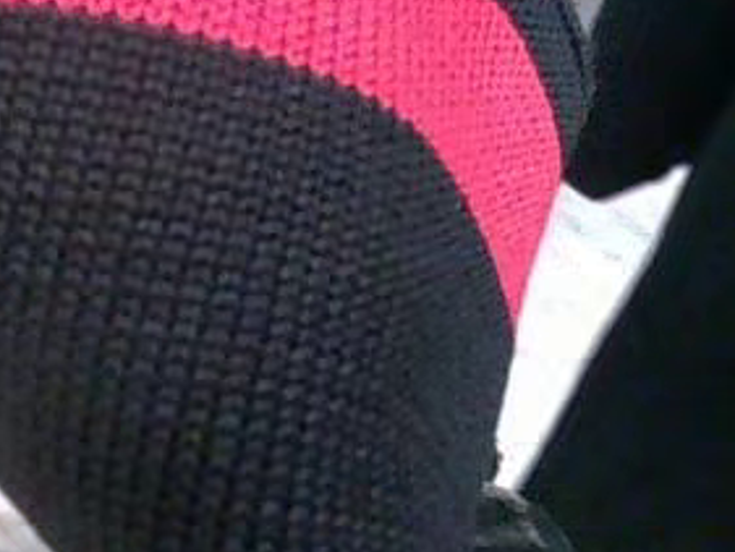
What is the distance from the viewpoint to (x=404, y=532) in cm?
5.8

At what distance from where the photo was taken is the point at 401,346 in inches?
2.41

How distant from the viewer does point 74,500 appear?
56 millimetres

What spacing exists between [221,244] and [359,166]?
1.0cm

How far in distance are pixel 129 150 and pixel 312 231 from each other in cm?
1.1

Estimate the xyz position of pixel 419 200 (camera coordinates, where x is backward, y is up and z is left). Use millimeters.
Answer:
(-65, 4, -3)

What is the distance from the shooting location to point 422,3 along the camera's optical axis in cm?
6.8

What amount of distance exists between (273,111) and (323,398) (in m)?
0.016

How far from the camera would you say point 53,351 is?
5.5 centimetres

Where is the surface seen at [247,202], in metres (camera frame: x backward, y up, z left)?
(-0.058, 0.004, 0.007)

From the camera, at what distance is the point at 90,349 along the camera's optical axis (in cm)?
5.4

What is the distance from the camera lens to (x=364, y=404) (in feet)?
0.191

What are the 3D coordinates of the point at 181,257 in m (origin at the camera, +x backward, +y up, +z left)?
(-0.056, 0.001, 0.010)

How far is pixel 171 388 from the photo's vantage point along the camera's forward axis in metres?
0.054

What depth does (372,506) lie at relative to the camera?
0.057 m

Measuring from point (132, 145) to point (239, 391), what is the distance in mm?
14
